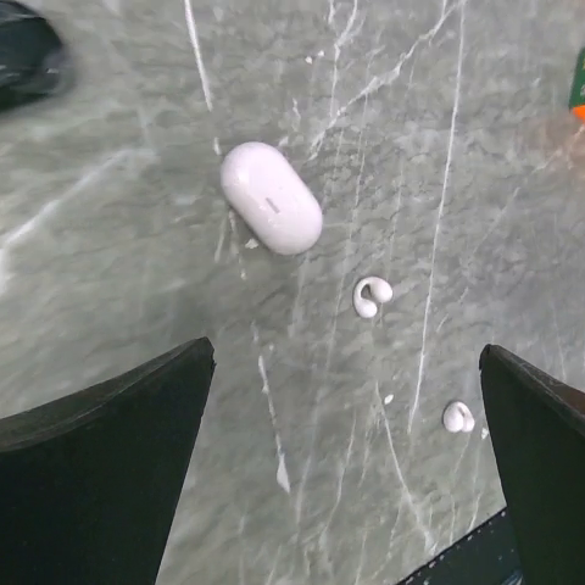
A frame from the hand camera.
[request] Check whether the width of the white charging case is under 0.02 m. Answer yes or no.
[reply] No
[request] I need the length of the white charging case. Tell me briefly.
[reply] It's about 0.067 m long.
